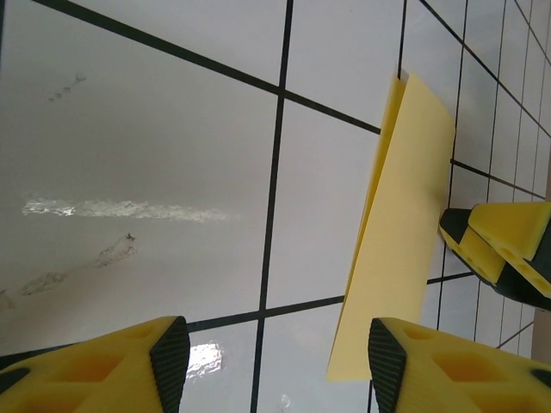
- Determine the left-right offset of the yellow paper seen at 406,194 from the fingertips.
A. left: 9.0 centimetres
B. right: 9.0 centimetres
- B
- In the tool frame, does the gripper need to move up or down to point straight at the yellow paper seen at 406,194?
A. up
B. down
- B
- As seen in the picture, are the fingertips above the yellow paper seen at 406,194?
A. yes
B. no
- B
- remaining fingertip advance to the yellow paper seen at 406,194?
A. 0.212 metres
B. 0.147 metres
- B
